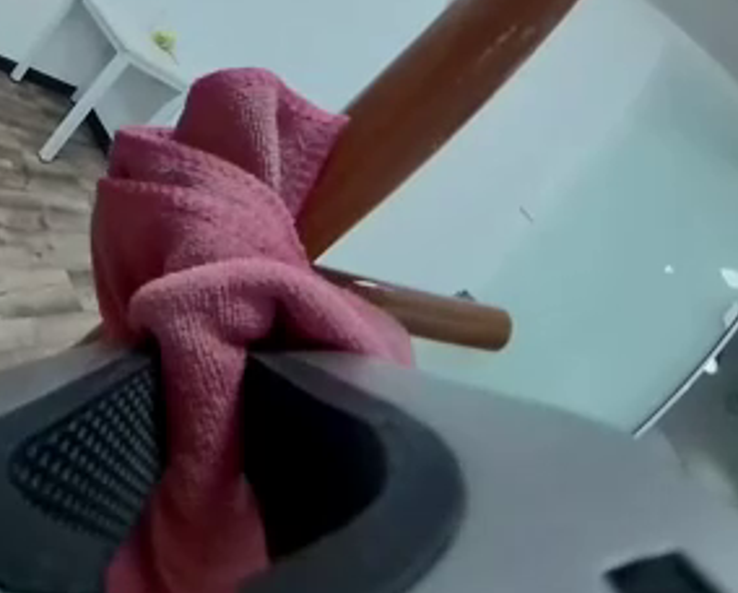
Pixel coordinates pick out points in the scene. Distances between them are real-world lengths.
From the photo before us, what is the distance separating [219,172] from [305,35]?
1947 millimetres

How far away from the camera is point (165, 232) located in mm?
88

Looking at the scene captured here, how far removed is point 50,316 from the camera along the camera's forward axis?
109.9cm

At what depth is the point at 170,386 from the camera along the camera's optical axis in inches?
3.42

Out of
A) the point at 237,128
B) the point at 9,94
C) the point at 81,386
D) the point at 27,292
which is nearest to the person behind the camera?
the point at 81,386

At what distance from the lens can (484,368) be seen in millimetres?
1710

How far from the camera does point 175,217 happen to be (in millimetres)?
87

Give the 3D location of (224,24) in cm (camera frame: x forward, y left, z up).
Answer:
(163.9, 68.3, 142.3)

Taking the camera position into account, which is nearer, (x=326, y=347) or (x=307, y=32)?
(x=326, y=347)

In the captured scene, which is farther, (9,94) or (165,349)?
(9,94)

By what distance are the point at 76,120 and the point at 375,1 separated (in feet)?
5.36

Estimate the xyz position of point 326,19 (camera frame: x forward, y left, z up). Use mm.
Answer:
(1587, 114, 1294)

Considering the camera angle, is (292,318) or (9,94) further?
(9,94)

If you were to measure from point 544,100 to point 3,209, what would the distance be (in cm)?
224.1

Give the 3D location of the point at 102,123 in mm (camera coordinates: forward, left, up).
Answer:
(1786, 1548, 960)

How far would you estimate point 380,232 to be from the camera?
172.0cm

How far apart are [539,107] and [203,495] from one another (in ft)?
5.93

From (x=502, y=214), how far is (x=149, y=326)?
1.69 m

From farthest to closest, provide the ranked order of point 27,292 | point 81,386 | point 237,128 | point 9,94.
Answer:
1. point 9,94
2. point 27,292
3. point 237,128
4. point 81,386

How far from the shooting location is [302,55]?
1628 millimetres

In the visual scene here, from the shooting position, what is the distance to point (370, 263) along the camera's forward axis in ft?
5.72

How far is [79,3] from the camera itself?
1286mm

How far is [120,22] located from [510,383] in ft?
7.93
